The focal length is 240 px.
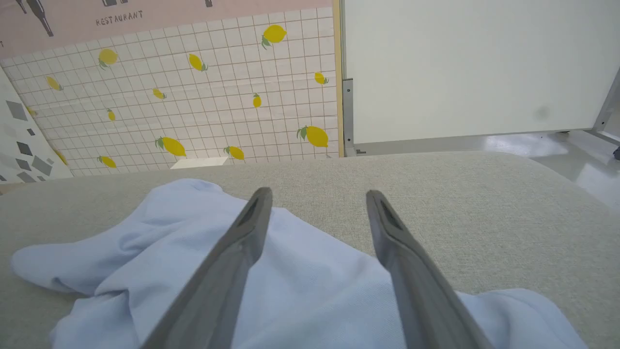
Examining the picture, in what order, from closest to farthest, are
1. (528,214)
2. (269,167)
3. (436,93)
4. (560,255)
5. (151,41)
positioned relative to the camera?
(560,255) → (528,214) → (269,167) → (151,41) → (436,93)

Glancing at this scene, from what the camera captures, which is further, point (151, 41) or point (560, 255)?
point (151, 41)

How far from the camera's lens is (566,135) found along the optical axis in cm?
103.8

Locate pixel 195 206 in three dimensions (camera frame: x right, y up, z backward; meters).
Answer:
(-0.130, -0.038, -0.270)

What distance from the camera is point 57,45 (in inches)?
30.70

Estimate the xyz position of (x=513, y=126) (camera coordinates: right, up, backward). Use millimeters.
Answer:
(888, 207, -1012)

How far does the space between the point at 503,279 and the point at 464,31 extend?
0.962m

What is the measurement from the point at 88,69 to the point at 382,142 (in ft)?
3.901

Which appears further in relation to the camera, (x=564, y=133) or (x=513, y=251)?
(x=564, y=133)

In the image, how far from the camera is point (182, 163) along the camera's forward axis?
970 mm

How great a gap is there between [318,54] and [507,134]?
92.6cm

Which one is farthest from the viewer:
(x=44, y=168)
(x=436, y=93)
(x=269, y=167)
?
(x=44, y=168)

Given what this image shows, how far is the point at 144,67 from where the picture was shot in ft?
2.666

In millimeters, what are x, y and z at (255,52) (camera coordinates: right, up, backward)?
(-175, 395, -771)

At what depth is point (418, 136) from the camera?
3.494ft

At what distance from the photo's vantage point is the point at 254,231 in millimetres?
84

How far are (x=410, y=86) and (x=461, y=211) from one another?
81.4cm

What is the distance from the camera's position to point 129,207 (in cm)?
33.2

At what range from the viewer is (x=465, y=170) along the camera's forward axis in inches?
14.05

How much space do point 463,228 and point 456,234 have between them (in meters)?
0.015

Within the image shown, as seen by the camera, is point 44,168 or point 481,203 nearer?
point 481,203

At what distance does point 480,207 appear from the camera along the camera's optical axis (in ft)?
0.933

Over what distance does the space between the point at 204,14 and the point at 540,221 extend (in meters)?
0.928
